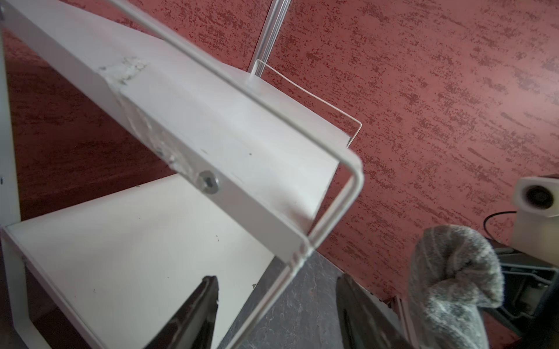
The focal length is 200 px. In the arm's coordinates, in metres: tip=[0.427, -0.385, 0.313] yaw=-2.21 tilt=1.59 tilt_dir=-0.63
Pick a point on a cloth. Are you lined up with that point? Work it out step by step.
Cloth: at (457, 281)
Going straight down, the gripper lands at: (277, 283)
Error right in the picture: about 0.156 m
Error up in the picture: about 0.044 m
Picture right, in the arm's axes = (cos(yaw), sin(yaw)) = (cos(-2.21), sin(-2.21)) = (-0.597, -0.803)
Picture up, in the arm's axes = (-sin(yaw), cos(yaw)) = (0.803, -0.597)
Move = error right * picture right + error up * picture up = 0.156 * (-0.597, -0.803) + 0.044 * (0.803, -0.597) = (-0.058, -0.152) m
Target = tip + move = (0.427, -0.385) + (-0.058, -0.152) = (0.369, -0.537) m
Length of the move = sqrt((-0.058)^2 + (-0.152)^2) = 0.163 m
Lined up (within 0.02 m)? 0.163 >= 0.02, so no
